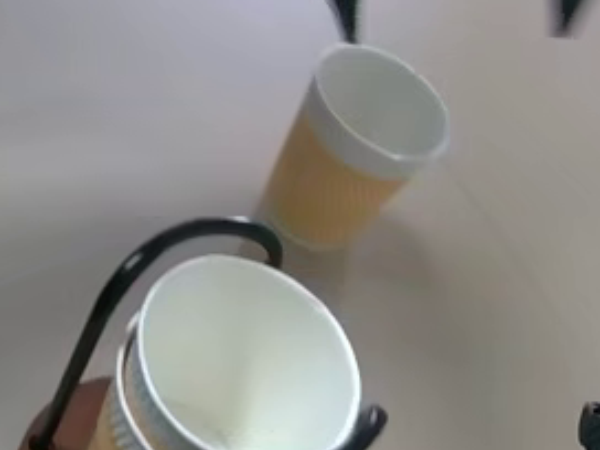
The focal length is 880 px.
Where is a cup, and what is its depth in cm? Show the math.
Location: (362, 95)
Edges: (311, 248), (402, 65)
Apparent size = √((402 − 311)² + (248 − 65)²) = 204 px
Real size ≈ 10.1 cm
Distance from the camera = focal length × real size / apparent size = 880 × 10.1 / 204 = 43.6 cm
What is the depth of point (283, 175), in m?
0.436
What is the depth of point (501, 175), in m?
0.545
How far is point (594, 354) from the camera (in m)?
0.484
